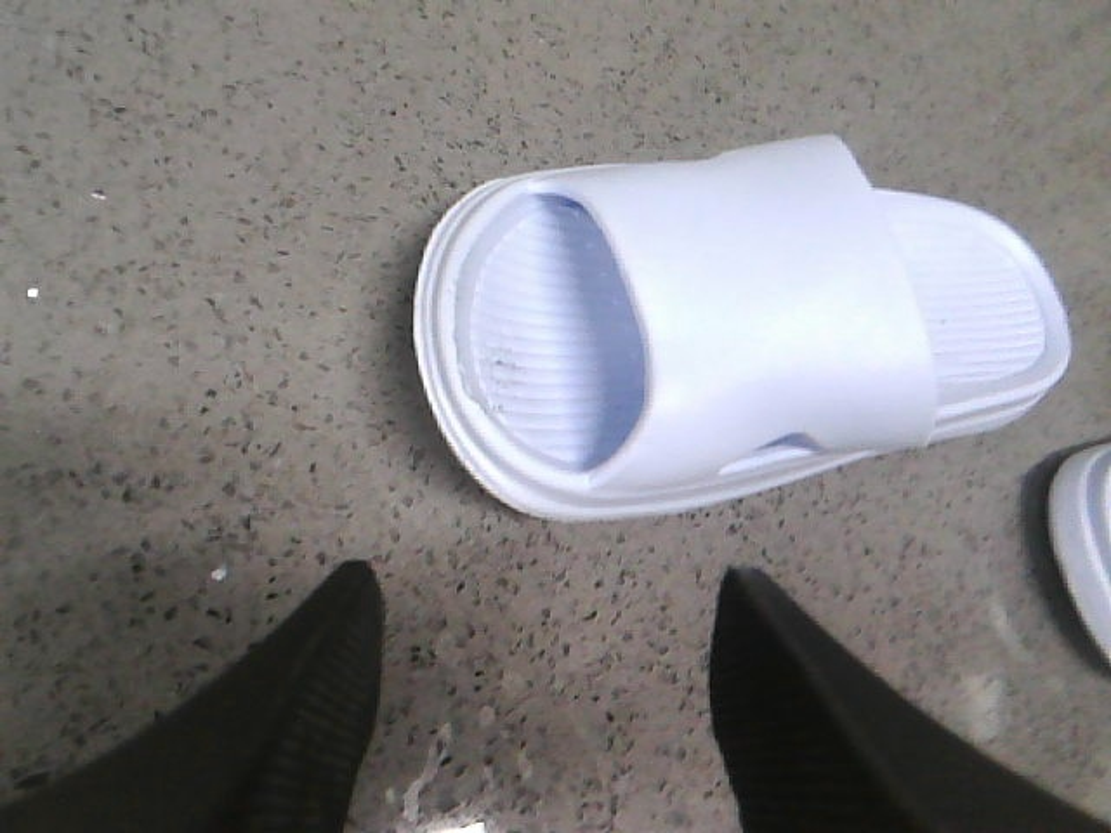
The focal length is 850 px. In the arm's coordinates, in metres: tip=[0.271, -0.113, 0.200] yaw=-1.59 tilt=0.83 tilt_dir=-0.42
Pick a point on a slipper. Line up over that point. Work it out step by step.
Slipper: at (665, 337)
Where the gripper would land: (384, 663)
Offset right in the image ≈ 0.045 m
Offset up in the image ≈ 0.070 m
Image right, in the arm's axes = (cos(yaw), sin(yaw)) = (cos(-1.59), sin(-1.59)) = (-0.019, -1.000)
Image up, in the arm's axes = (-sin(yaw), cos(yaw)) = (1.000, -0.019)
Move = offset right × image right + offset up × image up = 0.045 × (-0.019, -1.000) + 0.070 × (1.000, -0.019) = (0.069, -0.046) m
Goal = tip + move = (0.271, -0.113) + (0.069, -0.046) = (0.340, -0.159) m
Distance to move = √(0.069² + (-0.046)²) = 0.083 m
Already lined up (within 0.02 m)? 0.083 ≥ 0.02, so no
